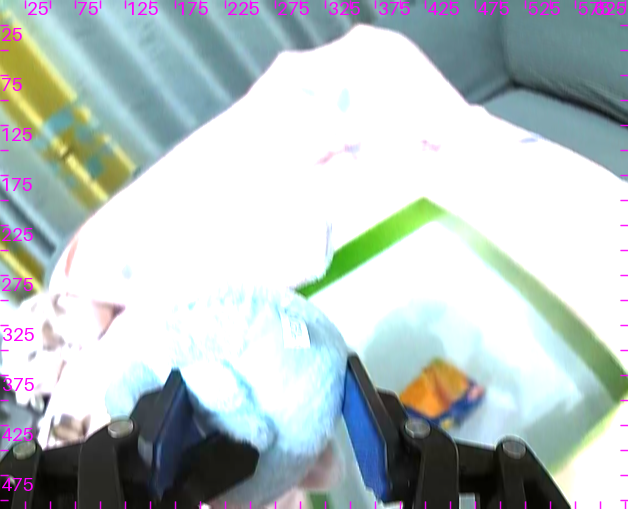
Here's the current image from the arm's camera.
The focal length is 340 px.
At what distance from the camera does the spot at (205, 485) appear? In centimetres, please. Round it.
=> 8 cm
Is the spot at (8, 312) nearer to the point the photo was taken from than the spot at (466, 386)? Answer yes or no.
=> No
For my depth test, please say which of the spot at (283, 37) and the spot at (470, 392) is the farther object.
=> The spot at (283, 37)
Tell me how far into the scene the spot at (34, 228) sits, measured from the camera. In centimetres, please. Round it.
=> 91 cm
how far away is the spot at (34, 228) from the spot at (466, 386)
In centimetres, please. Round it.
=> 131 cm
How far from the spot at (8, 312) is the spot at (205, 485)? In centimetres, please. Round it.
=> 140 cm
